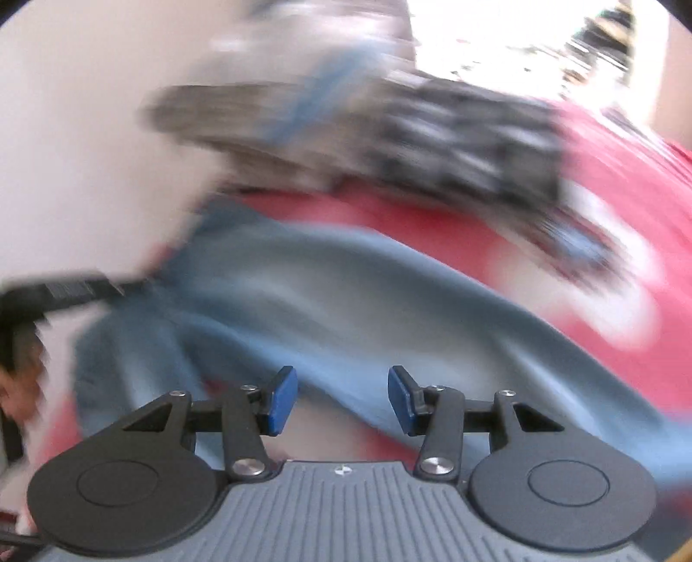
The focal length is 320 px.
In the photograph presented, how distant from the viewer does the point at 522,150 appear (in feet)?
0.951

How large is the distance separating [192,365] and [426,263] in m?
0.236

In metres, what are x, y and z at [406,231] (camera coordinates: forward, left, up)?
(0.338, -0.067, 0.069)

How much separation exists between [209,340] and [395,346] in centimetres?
16.8

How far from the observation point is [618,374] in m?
0.204

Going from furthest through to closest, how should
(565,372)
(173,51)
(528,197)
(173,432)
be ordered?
(173,51) → (528,197) → (565,372) → (173,432)

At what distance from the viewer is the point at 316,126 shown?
32.4 centimetres

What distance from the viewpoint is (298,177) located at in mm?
375

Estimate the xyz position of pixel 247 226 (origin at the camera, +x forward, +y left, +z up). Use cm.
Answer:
(35.2, 10.9, 7.9)

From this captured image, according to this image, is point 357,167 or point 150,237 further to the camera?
point 150,237

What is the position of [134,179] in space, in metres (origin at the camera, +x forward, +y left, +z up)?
(0.952, 0.767, 0.430)

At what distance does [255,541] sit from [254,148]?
0.403 metres

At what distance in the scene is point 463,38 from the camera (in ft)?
5.103

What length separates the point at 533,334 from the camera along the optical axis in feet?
0.766

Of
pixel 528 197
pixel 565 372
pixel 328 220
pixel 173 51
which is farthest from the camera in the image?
pixel 173 51

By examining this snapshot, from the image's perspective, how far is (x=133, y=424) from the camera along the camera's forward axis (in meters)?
0.067

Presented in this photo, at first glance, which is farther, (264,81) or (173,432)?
(264,81)

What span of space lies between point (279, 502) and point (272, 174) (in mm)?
398

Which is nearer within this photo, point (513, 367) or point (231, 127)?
point (513, 367)

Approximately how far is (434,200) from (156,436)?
0.338 m

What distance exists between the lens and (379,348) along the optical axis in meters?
0.263

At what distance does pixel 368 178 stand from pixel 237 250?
0.189m

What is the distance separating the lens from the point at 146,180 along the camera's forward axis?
39.31 inches
